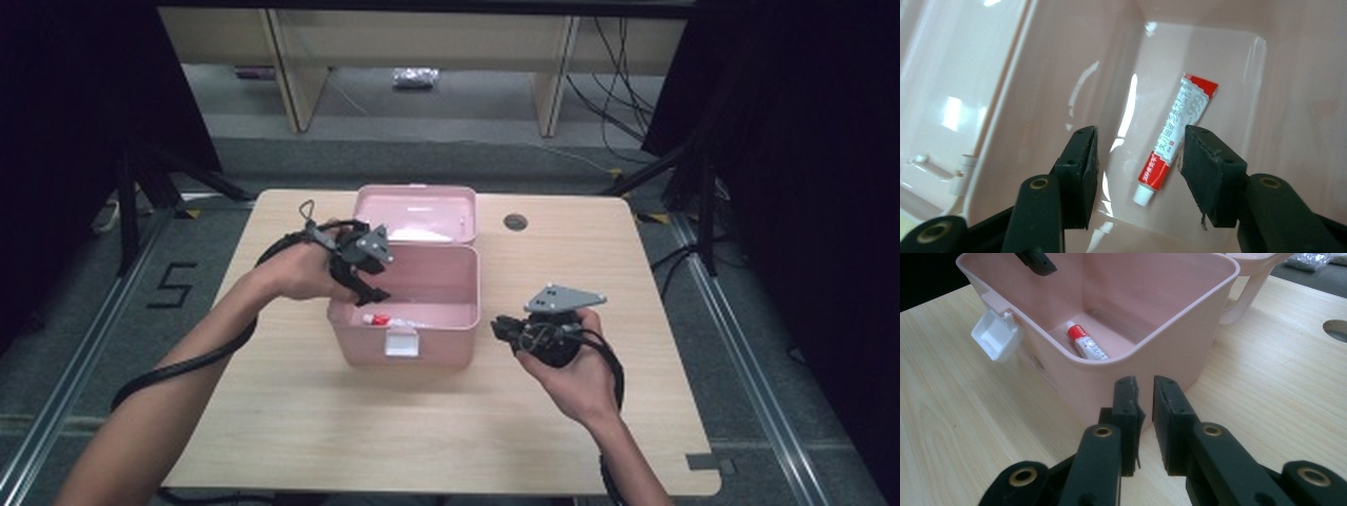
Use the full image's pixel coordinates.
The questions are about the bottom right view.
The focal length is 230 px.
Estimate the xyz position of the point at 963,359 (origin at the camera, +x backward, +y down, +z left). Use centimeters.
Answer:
(-31.0, -2.7, 21.7)

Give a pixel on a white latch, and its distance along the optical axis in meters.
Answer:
(997, 335), 0.170 meters

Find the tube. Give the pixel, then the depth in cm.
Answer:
(1088,343), 28.8 cm

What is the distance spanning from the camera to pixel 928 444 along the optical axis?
23.7 cm

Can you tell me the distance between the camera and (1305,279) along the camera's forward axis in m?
1.569

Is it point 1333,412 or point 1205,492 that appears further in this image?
point 1333,412

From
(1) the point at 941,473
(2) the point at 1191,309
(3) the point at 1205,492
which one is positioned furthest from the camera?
(1) the point at 941,473

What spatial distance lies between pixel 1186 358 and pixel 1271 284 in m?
0.316

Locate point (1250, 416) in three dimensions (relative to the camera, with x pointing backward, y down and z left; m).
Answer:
(-0.237, 0.039, -0.133)

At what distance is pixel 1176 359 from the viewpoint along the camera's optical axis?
0.574 ft

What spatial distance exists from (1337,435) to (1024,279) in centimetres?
37.2

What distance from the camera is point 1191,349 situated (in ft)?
0.613

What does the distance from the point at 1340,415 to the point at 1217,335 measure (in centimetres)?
15.8

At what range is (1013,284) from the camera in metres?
0.265

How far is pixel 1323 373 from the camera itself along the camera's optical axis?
0.874 ft

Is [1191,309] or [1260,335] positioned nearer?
[1191,309]

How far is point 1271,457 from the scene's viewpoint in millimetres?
211

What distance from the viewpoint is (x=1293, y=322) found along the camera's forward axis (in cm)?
32.5

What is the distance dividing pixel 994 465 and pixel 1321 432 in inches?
12.58
